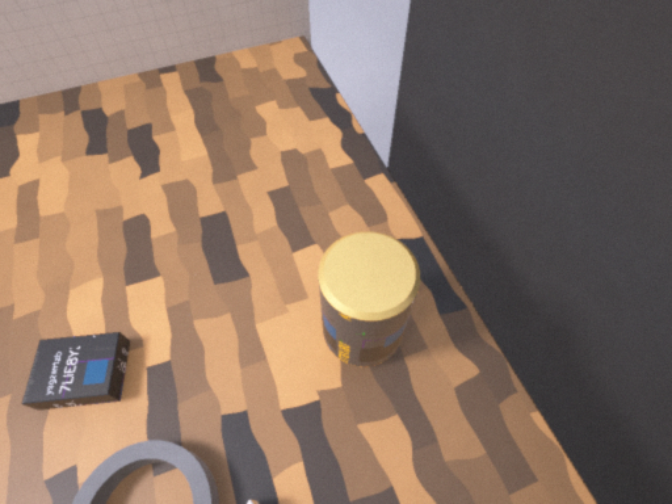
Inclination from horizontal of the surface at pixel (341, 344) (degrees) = 90
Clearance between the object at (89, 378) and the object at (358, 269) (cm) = 18
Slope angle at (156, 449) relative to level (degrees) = 0
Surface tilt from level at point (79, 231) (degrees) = 0
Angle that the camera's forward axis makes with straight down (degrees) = 33
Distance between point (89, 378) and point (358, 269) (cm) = 24
